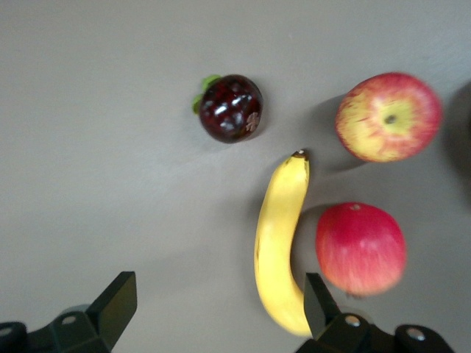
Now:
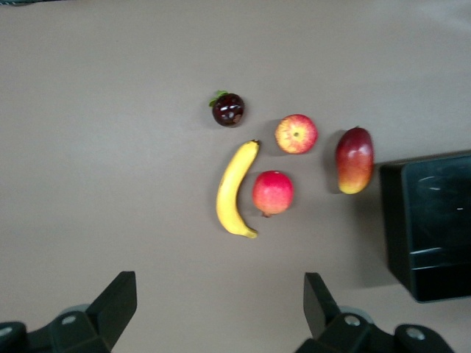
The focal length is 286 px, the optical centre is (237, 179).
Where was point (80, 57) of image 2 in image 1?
out of view
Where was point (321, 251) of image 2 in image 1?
out of view
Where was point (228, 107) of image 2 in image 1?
[228, 105]
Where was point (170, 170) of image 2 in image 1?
[164, 242]
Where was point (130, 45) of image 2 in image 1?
[41, 50]
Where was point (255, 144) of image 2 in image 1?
[303, 160]
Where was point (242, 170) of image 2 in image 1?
[289, 218]
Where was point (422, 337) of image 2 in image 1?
on the gripper
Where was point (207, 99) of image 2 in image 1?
[190, 102]
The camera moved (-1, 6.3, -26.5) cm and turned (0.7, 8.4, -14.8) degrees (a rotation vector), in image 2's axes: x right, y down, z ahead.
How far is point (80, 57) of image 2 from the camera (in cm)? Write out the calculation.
Same point in image 1: out of view, so can't triangulate
Depth ≈ 55.2 cm
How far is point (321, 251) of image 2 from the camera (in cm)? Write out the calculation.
Same point in image 1: out of view, so can't triangulate
Depth ≈ 58.2 cm
